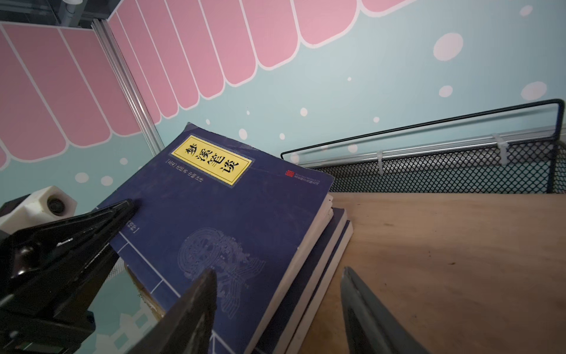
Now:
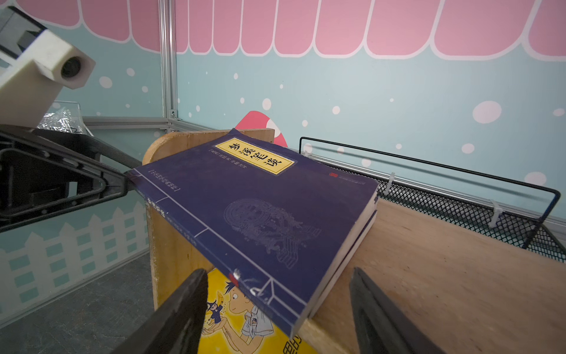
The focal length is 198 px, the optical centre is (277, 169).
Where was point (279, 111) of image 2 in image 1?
[256, 135]
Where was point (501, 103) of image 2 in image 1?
[458, 31]
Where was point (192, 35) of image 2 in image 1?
[160, 103]
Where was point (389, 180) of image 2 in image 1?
[378, 160]
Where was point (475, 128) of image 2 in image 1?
[444, 68]
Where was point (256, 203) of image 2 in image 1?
moved
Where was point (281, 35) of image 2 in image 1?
[228, 67]
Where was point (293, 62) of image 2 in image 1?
[248, 86]
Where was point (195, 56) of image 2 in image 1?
[169, 120]
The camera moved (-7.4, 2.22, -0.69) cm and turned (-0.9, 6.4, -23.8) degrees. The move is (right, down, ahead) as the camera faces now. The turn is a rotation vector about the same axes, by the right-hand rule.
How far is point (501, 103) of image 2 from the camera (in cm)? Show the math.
Match in image 1: (458, 31)
Lens distortion: small, but non-square pixels can throw off triangulation
Depth by eye ≈ 29.1 cm
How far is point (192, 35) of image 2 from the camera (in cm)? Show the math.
Match in image 1: (160, 103)
Lens distortion: small, but non-square pixels can throw off triangulation
Depth by eye ≈ 60.4 cm
